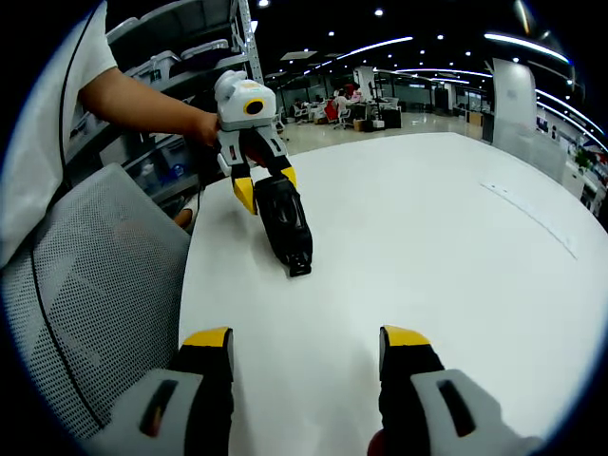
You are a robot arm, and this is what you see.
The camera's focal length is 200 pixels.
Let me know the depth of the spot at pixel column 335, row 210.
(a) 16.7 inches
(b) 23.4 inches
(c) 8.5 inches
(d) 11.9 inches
d
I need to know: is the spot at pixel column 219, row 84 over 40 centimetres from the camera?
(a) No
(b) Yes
a
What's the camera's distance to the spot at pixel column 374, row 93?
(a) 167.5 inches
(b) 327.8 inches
a
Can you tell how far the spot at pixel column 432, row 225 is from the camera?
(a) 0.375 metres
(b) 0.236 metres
b
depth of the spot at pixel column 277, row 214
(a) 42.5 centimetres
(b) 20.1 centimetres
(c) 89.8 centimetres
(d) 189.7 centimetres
b
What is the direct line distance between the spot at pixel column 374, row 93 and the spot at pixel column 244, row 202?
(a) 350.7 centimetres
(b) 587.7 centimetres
b
